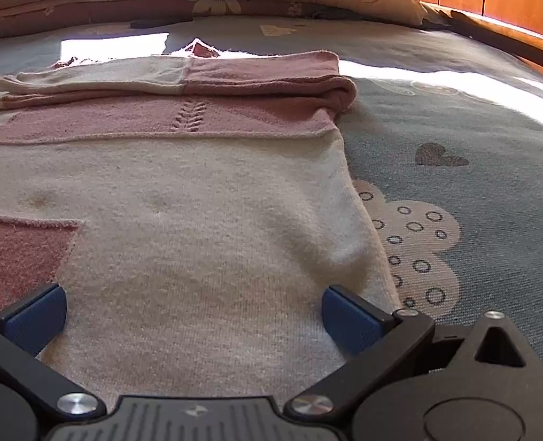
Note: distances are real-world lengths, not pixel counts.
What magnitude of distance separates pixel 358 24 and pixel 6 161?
85.8 cm

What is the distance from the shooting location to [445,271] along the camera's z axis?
0.574ft

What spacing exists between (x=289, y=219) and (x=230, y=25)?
0.682m

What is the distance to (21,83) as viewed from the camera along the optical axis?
35.5 centimetres

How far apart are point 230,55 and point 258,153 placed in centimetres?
27.3

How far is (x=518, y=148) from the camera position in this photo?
284 mm

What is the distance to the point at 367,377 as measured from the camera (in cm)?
7.0

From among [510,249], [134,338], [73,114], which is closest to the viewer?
[134,338]

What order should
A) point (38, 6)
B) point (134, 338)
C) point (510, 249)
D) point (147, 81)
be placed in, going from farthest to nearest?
point (38, 6)
point (147, 81)
point (510, 249)
point (134, 338)

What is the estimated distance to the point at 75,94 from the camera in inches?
13.19

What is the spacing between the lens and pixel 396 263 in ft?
0.591

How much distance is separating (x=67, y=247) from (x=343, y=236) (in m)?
0.127

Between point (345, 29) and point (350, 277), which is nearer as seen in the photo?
point (350, 277)

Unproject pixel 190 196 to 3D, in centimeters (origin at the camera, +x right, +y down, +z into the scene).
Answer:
(-4.2, -1.3, 20.6)

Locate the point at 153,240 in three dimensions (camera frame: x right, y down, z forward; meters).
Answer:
(-0.053, 0.009, 0.174)

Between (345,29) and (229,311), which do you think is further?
(345,29)

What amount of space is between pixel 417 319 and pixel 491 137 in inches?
10.84

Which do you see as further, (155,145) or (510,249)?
(155,145)

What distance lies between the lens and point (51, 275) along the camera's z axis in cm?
15.1

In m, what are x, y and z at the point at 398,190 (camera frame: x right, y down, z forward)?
(0.076, -0.017, 0.229)

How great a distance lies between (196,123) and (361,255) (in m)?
0.169

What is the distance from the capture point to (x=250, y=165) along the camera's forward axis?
23.6cm

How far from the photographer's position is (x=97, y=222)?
7.16 inches
